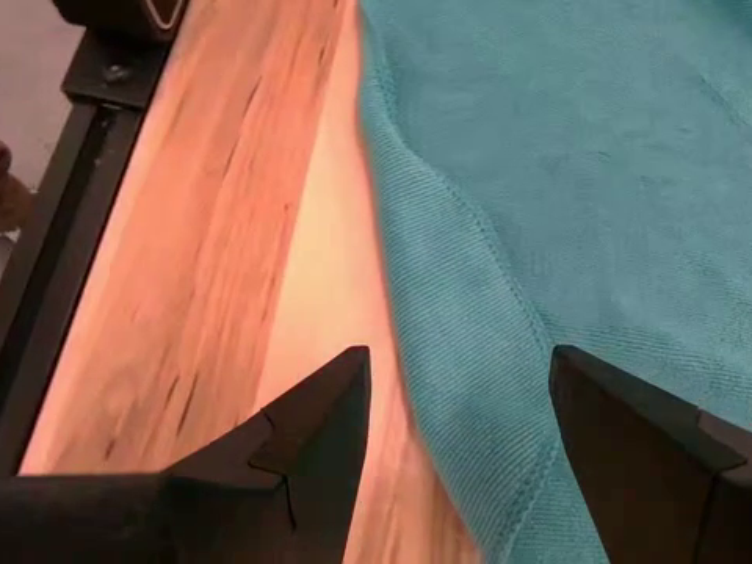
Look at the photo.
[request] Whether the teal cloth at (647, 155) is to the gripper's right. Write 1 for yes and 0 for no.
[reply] 1
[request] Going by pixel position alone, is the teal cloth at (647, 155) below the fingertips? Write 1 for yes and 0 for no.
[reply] 0
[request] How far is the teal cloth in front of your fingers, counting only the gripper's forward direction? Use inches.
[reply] approximately 3.7 inches
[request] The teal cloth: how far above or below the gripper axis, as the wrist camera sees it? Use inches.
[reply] up: 1.4 inches
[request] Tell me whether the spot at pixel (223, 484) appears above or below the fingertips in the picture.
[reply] below
